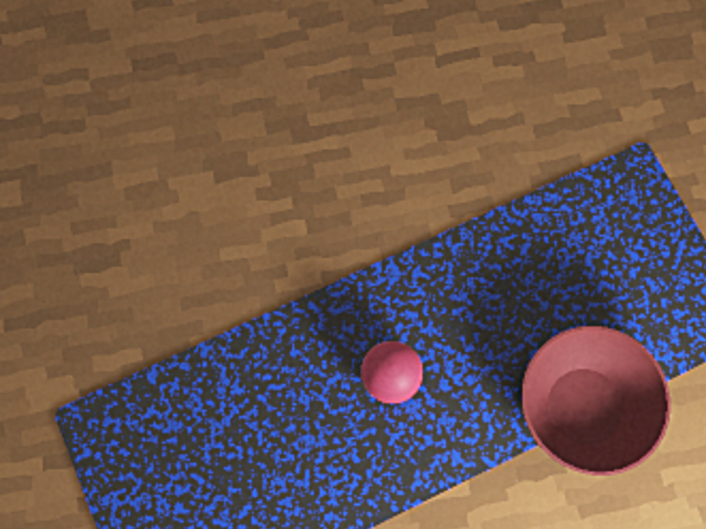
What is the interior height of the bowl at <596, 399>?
4.7 cm
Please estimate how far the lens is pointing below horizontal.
75 degrees
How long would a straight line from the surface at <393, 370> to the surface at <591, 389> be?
19.4 cm
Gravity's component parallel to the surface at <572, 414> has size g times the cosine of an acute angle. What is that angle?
90 degrees
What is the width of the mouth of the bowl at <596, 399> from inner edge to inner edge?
12.7 cm
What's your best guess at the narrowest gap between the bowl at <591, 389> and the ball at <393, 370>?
9.1 cm
